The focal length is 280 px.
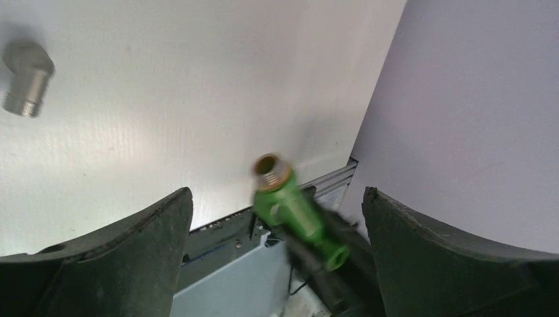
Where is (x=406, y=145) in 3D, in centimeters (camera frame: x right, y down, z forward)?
(32.0, -3.6, 72.0)

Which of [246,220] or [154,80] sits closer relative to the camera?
[154,80]

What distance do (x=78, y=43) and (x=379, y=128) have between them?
2.231 feet

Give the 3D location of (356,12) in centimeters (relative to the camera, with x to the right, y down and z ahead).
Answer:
(13.0, -25.5, 48.8)

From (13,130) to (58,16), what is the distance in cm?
9.6

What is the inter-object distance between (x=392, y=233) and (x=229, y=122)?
12.36 inches

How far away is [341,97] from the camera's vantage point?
588 millimetres

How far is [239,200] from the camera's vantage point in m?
0.49

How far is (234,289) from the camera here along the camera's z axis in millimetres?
627

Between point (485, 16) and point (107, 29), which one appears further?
point (485, 16)

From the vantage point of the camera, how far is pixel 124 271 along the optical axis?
83 millimetres

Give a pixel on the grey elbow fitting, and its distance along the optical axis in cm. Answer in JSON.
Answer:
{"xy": [28, 79], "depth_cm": 19.4}

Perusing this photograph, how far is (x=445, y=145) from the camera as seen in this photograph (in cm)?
66.0

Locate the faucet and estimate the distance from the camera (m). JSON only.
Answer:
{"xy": [293, 211], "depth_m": 0.187}

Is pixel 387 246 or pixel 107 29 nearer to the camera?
pixel 387 246

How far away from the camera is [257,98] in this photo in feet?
1.34

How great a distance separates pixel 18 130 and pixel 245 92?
0.780 ft

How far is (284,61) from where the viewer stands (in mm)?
413

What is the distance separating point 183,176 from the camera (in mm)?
373
